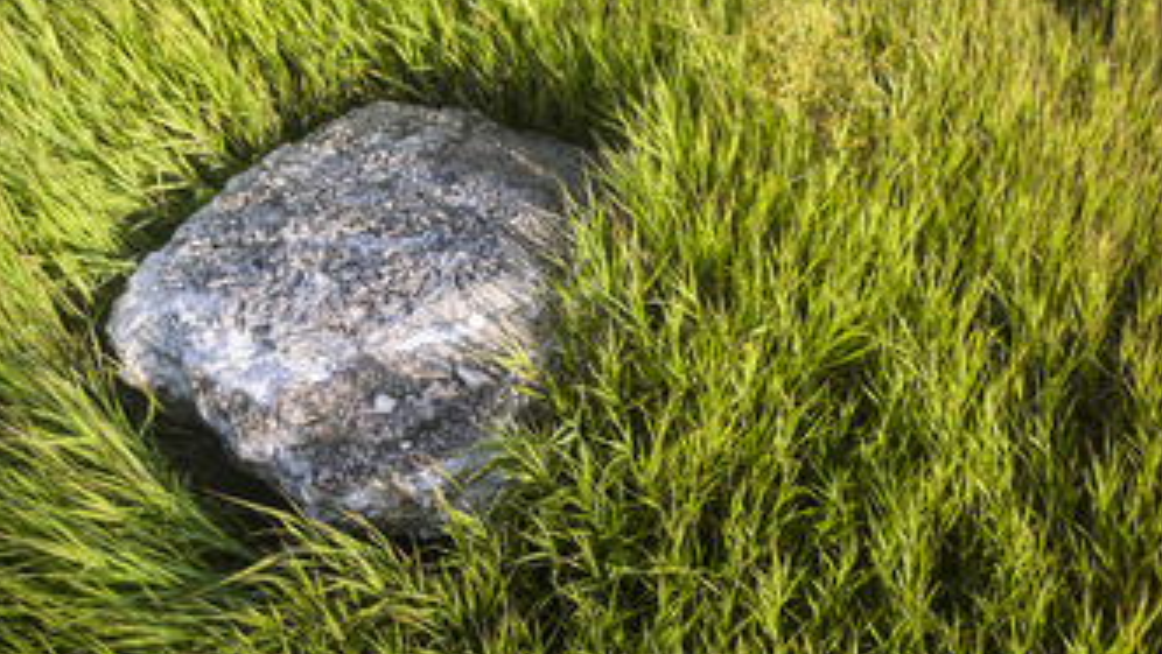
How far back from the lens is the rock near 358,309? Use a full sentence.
Measured from the camera, the rock near 358,309 is 161.7 centimeters away.
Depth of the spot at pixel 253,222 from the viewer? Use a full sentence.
From the viewpoint of this photo, the spot at pixel 253,222 is 176.2 centimeters away.
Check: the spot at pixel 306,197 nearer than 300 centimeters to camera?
Yes
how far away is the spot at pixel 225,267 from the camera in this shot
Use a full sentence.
From the lens, the spot at pixel 225,267 is about 169.2 centimeters away.
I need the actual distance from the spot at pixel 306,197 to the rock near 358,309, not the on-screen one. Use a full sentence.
The spot at pixel 306,197 and the rock near 358,309 are 29.9 centimeters apart.
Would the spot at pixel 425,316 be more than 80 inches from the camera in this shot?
No
